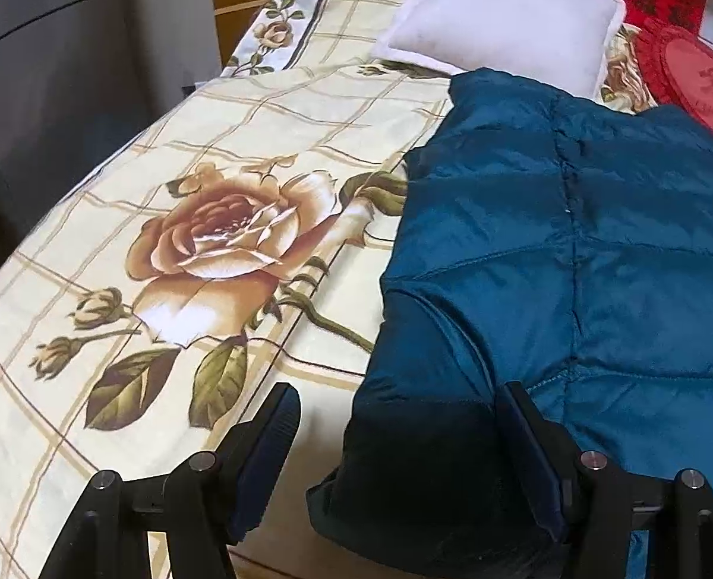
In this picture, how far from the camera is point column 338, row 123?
approximately 367 millimetres
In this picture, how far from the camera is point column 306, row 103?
approximately 396 millimetres
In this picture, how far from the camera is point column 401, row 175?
approximately 269 millimetres
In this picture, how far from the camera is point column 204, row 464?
approximately 71 millimetres
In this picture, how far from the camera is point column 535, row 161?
approximately 165 millimetres
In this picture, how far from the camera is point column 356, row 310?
approximately 194 millimetres
